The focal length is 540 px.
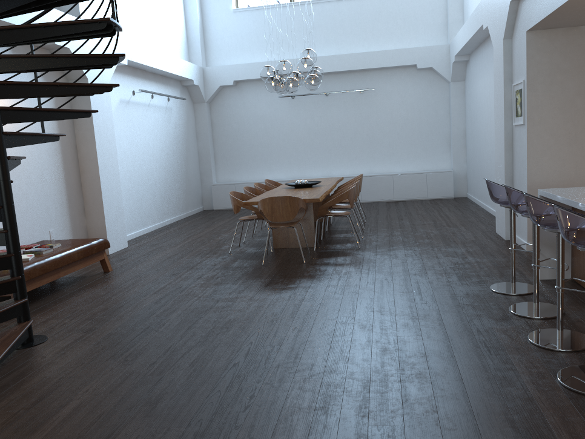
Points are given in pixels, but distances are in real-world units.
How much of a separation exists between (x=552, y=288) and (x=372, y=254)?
7.72 feet

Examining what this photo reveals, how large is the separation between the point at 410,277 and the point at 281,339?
2.00 meters

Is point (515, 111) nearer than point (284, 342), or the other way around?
point (284, 342)

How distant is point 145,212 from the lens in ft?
32.6

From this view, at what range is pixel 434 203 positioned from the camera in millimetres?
11361

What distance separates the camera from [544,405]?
2.76 m

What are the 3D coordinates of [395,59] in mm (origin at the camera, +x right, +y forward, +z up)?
(2282, 11872, 3531)

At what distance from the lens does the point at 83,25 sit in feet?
12.9

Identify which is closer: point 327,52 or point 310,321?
point 310,321

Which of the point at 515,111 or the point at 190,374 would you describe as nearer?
the point at 190,374

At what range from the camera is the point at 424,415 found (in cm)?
276

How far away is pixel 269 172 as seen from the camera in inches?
512

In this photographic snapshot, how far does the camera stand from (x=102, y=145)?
7.94 metres

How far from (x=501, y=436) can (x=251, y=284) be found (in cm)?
348

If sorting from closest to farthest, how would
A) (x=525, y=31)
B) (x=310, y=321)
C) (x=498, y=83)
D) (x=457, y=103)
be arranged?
(x=310, y=321)
(x=525, y=31)
(x=498, y=83)
(x=457, y=103)

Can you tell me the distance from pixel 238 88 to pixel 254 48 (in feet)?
3.27

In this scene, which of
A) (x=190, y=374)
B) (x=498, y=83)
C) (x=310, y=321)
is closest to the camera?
(x=190, y=374)

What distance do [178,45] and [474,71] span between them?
634 centimetres

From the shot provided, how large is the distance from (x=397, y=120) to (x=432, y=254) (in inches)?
256

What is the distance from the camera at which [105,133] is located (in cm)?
804

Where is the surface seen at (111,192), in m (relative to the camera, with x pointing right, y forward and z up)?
(-2.73, 8.12, 0.41)

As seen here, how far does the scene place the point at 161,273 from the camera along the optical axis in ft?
21.3

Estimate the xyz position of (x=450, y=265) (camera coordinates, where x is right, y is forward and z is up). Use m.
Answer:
(1.74, 5.87, -0.51)
